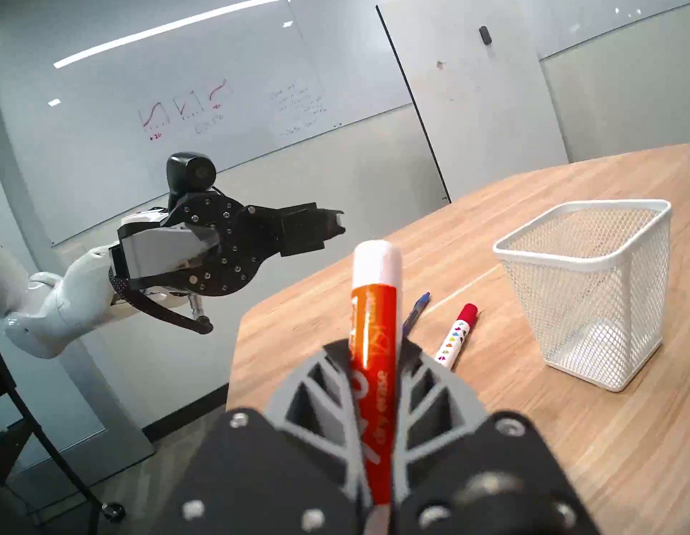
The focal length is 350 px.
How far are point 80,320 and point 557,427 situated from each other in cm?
42.2

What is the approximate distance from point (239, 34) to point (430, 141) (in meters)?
1.274

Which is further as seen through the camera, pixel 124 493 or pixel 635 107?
pixel 635 107

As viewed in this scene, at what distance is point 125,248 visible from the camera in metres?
0.196

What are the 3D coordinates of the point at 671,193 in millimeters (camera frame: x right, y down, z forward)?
(496, -110, 434)

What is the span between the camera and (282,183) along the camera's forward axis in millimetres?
2046

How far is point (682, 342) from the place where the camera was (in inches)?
8.29

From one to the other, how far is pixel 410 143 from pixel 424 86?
38.6 cm

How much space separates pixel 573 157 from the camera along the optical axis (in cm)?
251.2

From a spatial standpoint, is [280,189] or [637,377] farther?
[280,189]

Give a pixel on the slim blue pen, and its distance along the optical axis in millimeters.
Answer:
(417,311), 446 millimeters

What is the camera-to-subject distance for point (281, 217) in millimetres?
286

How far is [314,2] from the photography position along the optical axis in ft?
6.403

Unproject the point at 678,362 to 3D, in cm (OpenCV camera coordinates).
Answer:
(23.4, 7.0, 19.9)

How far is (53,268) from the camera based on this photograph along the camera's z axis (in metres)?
1.676

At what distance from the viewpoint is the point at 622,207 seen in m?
0.225

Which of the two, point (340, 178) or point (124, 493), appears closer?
point (124, 493)

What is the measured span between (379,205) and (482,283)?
1860 mm
